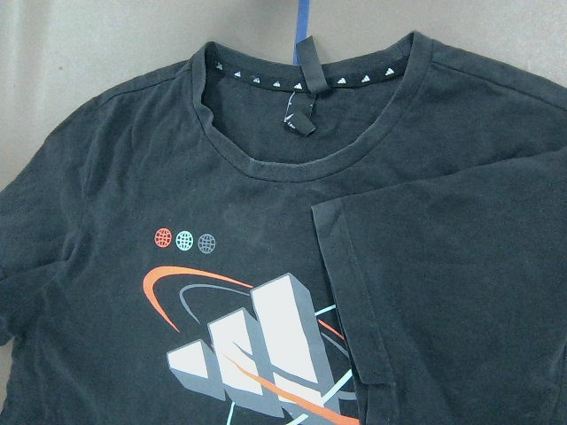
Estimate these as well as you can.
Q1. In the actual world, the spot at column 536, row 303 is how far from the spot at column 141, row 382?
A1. I'd say 0.33 meters.

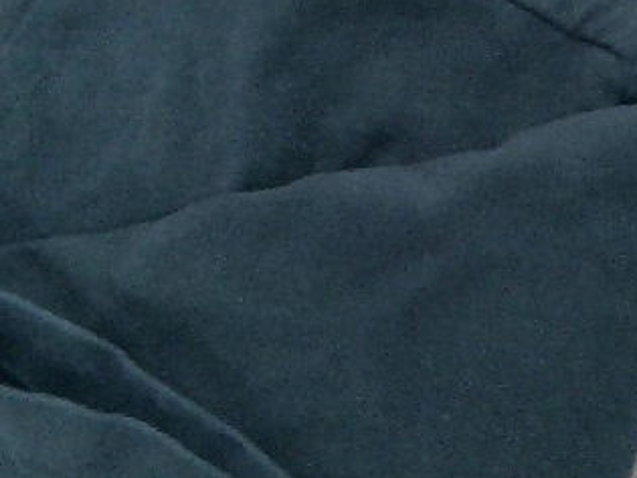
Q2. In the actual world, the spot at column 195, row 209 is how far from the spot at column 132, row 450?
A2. I'd say 0.05 meters.

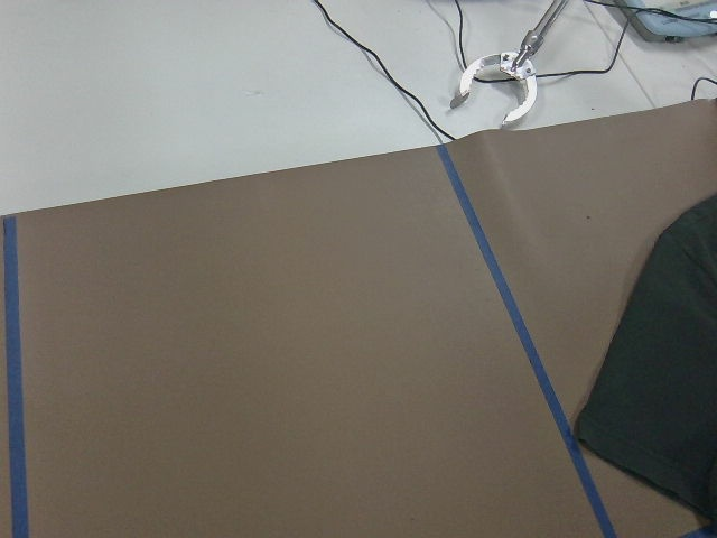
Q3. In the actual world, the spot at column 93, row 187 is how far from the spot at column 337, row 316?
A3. I'd say 0.33 meters.

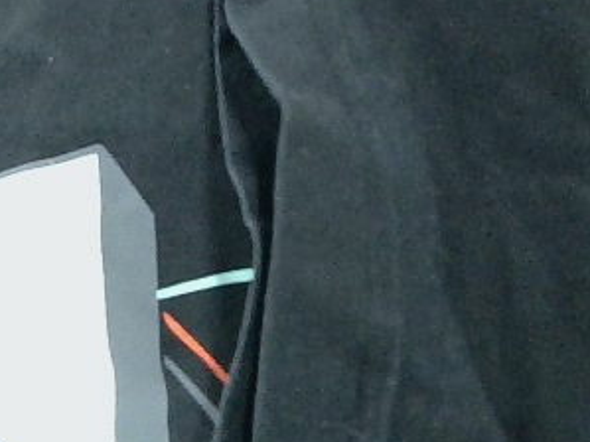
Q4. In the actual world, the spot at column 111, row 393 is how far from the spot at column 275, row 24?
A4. I'd say 0.09 meters.

